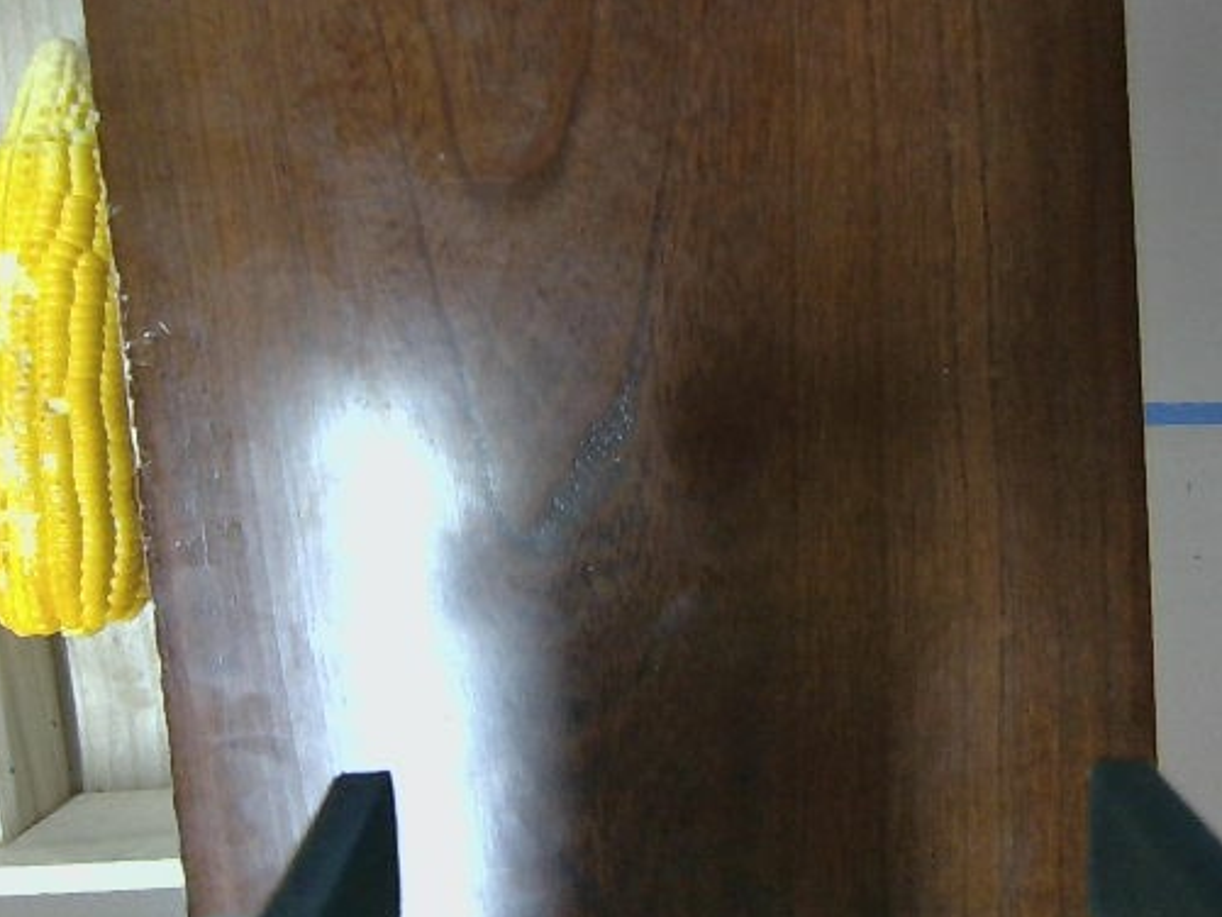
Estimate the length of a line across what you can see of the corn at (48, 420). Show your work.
Real span ≈ 17.2 cm
Endpoints: (15, 97), (70, 634)
Span in pixels = √((70 - 15)² + (634 - 97)²) = 540 px
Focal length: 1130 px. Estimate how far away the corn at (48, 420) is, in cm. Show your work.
Depth = focal length · real span / span in pixels = 1130 · 17.2 / 540 = 36.0 cm
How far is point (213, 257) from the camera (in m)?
0.29
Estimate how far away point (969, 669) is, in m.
0.29
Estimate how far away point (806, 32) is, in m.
0.28
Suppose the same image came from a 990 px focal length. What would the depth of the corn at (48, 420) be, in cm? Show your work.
Depth = focal length · real span / span in pixels = 990 · 17.2 / 540 = 31.5 cm
